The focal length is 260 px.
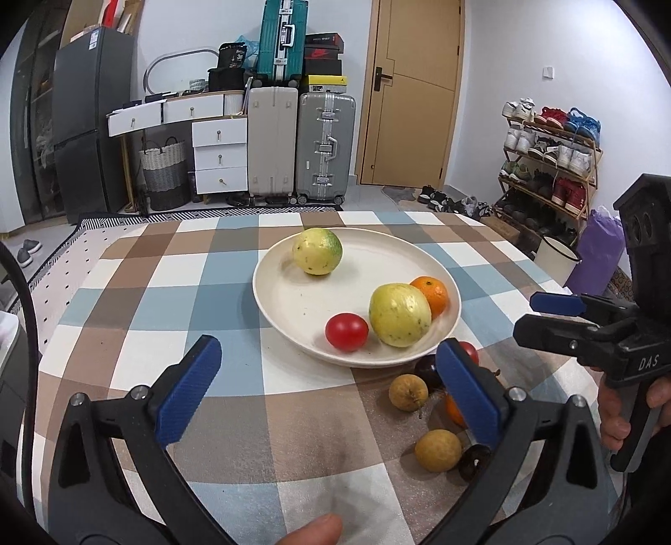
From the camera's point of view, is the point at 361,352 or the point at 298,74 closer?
the point at 361,352

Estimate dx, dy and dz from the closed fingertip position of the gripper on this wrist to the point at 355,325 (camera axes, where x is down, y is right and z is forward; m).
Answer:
(0.020, 0.023, 0.092)

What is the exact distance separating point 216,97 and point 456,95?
2.745 meters

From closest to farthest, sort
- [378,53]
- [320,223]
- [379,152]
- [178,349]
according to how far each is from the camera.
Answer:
[178,349] < [320,223] < [378,53] < [379,152]

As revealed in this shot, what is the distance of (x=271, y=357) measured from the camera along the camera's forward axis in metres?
0.227

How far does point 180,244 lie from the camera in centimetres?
37.6

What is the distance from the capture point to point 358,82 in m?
2.208

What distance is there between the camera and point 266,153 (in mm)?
1673

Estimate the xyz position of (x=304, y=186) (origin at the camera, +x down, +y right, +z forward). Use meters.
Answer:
(-0.586, -0.183, 1.895)

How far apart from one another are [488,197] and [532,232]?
1.115 m

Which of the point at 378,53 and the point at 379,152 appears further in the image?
the point at 379,152

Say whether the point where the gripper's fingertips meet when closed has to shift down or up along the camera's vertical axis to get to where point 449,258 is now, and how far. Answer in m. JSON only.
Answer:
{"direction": "up", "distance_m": 0.044}

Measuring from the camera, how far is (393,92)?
2.328 metres

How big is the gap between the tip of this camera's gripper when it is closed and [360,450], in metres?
0.114

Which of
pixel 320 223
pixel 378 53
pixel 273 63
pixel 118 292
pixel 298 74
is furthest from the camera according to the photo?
pixel 378 53

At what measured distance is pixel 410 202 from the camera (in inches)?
101.23

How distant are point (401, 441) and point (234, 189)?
193.5 cm

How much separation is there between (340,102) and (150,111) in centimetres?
135.4

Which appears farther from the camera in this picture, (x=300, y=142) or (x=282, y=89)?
(x=300, y=142)

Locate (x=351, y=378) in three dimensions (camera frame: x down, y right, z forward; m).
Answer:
(0.103, 0.020, 0.216)

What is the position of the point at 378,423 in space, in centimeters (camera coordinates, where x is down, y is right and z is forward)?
(13.0, 4.1, 17.9)

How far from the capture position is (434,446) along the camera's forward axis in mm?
134

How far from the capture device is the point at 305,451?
15.5cm

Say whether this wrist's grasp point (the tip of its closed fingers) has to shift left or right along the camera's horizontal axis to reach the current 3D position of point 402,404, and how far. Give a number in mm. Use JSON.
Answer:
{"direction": "right", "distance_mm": 59}

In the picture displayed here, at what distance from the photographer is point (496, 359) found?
0.773 ft

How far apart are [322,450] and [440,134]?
3410 millimetres

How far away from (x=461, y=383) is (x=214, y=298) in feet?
0.905
